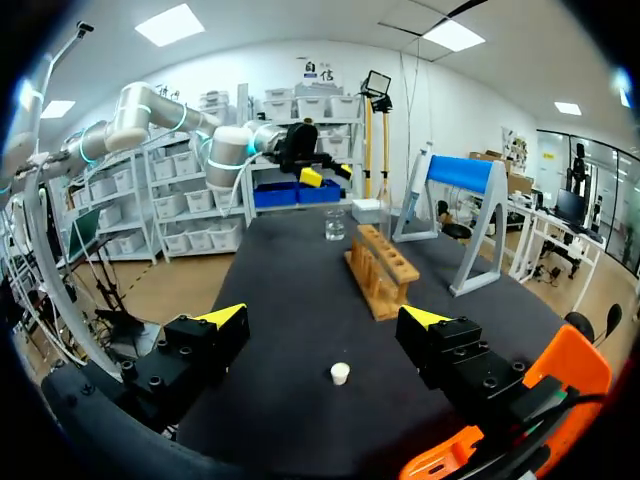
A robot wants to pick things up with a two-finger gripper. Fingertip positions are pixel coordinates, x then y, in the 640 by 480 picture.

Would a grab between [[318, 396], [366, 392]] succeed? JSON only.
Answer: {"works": false, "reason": "misses"}

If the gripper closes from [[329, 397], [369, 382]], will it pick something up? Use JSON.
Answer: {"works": false, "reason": "misses"}

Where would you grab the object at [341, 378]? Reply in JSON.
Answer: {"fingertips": [[322, 377], [356, 377]]}

